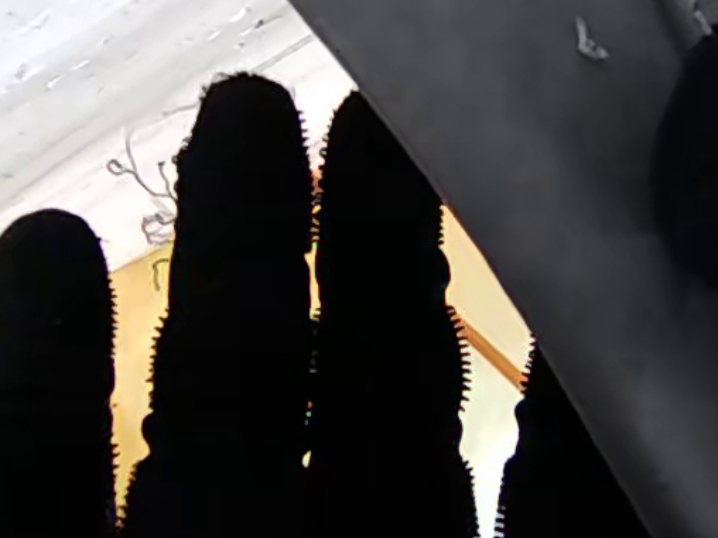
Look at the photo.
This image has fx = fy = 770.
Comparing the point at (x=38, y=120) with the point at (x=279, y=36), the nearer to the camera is the point at (x=38, y=120).
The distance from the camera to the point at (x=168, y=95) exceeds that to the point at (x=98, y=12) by 8.0 cm.
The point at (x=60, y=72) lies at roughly 21.7 cm from the camera.
